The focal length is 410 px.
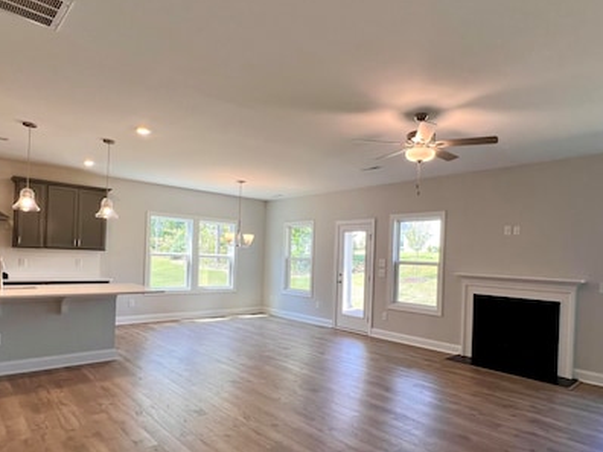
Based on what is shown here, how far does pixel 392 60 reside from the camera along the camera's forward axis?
2721 millimetres

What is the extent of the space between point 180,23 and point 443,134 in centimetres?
280

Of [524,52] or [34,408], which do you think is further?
[34,408]

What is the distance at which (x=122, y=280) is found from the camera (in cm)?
748

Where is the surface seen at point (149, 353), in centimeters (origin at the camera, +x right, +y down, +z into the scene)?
(-197, 169, 533)

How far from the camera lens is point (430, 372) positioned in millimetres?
4818

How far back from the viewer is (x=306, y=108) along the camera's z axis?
3.64m

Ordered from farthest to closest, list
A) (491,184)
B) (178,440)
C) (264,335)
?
(264,335) > (491,184) > (178,440)

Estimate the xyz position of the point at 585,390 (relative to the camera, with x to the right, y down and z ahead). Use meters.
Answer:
(3.08, 1.79, 4.22)

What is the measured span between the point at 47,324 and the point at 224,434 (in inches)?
113

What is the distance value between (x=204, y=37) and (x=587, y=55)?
2323mm

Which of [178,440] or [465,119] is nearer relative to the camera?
[178,440]

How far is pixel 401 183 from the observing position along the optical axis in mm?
6870

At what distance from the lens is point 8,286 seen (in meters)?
4.91

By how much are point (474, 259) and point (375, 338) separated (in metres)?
2.16

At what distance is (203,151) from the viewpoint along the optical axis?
530 centimetres

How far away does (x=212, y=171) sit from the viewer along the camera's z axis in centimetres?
650

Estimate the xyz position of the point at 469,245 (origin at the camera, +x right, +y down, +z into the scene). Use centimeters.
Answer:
(243, 31, 585)

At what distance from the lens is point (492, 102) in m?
3.34

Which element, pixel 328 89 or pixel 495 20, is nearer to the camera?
pixel 495 20

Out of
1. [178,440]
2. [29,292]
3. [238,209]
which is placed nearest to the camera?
[178,440]

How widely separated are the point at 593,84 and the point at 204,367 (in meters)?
4.53

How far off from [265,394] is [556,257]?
3851mm
